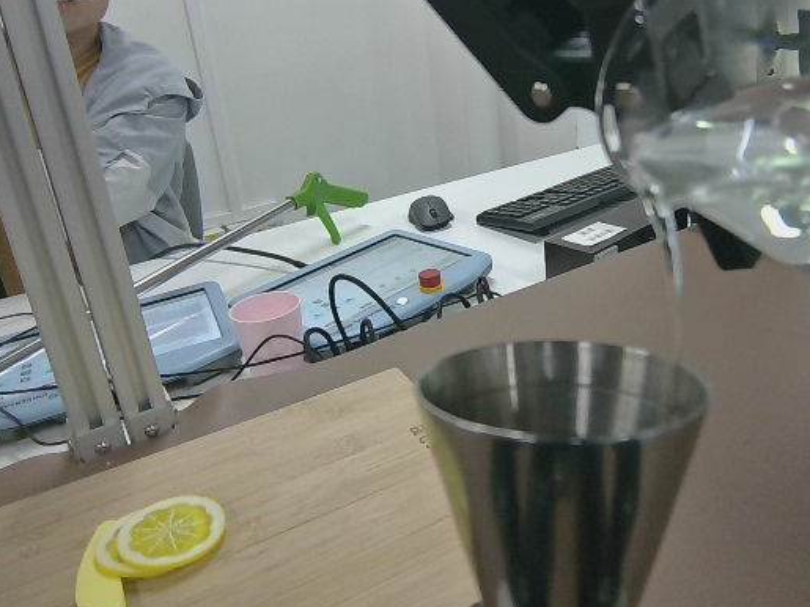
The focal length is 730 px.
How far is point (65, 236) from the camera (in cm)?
47.4
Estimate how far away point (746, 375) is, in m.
0.57
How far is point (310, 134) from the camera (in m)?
2.60
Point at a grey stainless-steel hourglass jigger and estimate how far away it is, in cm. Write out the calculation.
Position in the image: (563, 522)
Endpoints: (444, 482), (680, 482)
Apparent size = 680 - 444 = 236 px
Actual size: about 3.7 cm
Distance from the camera = focal length * actual size / apparent size = 730 * 3.7 / 236 = 11.4 cm
